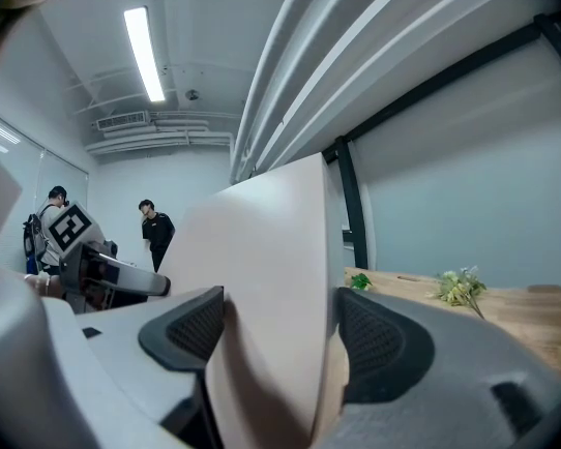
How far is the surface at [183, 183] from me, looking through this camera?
2.5 meters

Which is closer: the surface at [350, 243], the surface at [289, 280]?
the surface at [289, 280]

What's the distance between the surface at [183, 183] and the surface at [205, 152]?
0.8 meters

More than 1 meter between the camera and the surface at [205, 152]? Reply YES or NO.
YES

